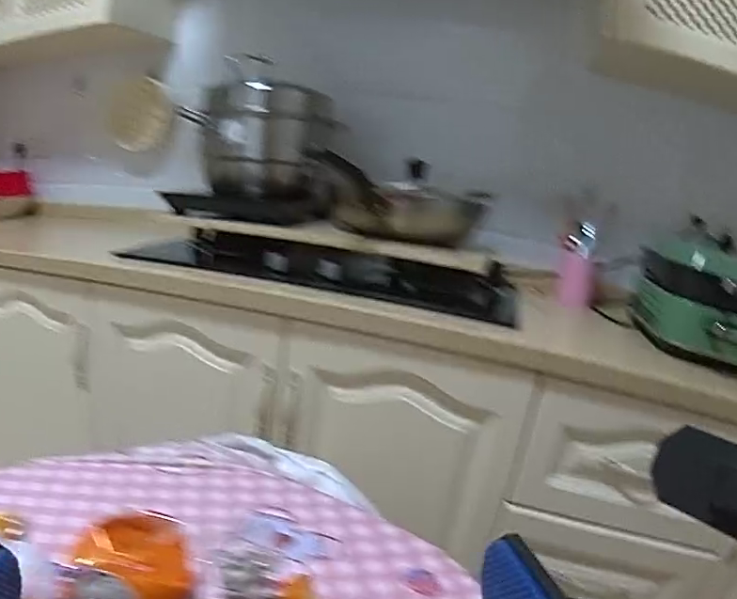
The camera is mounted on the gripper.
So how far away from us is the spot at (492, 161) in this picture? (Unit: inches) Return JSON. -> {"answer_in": 52.8}
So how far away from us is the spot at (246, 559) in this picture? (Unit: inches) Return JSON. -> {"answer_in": 14.7}
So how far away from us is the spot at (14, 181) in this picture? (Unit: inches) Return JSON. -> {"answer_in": 61.8}
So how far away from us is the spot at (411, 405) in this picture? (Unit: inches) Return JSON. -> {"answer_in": 35.1}
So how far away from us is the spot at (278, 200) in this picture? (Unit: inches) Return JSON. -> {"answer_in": 44.5}
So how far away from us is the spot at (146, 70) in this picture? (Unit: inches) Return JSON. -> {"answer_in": 59.8}
